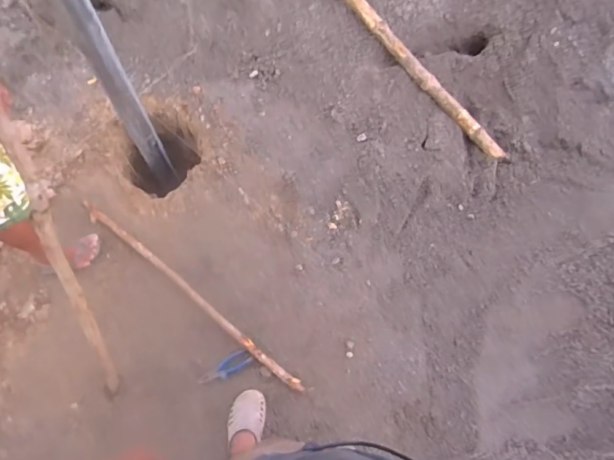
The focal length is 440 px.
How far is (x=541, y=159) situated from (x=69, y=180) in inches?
68.82

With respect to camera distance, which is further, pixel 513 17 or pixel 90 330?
pixel 513 17

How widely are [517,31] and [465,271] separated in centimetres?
83.6

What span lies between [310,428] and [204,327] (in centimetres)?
47.8

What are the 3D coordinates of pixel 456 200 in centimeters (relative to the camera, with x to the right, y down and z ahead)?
(52.2, -10.4, 155.0)

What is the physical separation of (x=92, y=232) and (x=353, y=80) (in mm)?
1151

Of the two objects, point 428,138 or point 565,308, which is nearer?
point 565,308

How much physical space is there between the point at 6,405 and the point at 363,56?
177.8 centimetres

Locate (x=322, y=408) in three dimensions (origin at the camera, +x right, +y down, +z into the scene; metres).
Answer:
(0.048, 0.563, 1.381)

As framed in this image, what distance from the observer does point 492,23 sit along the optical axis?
1.540 m

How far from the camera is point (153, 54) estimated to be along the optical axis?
1.743 meters

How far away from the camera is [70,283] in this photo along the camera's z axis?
3.870 ft

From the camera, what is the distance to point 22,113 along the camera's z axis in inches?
71.15

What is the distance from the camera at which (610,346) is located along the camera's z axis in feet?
4.347

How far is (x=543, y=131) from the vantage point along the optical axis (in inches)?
58.98

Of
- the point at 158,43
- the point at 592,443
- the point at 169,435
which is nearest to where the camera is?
the point at 592,443

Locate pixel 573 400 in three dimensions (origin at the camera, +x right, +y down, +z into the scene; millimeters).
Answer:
(784, 505, 1315)

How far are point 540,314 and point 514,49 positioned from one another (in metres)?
0.891

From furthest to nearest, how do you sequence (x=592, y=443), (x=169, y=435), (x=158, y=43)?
(x=158, y=43) → (x=169, y=435) → (x=592, y=443)

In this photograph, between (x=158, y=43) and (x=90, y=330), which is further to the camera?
(x=158, y=43)

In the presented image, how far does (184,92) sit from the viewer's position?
171.6 centimetres

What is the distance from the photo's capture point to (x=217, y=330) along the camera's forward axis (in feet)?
4.821

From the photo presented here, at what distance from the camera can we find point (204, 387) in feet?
4.709
